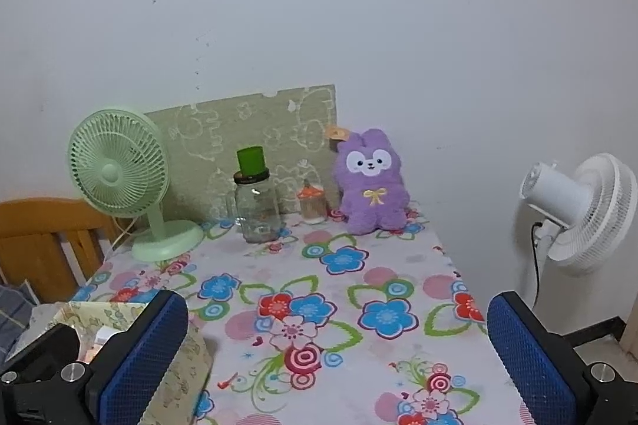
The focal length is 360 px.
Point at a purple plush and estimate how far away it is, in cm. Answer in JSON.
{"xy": [367, 171], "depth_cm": 70.8}
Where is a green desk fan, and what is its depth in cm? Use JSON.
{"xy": [118, 160], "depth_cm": 55.7}
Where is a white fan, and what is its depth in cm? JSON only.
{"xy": [589, 208], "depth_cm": 63.5}
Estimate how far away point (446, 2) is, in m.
0.690
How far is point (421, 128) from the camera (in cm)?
79.0
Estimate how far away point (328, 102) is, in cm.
76.7
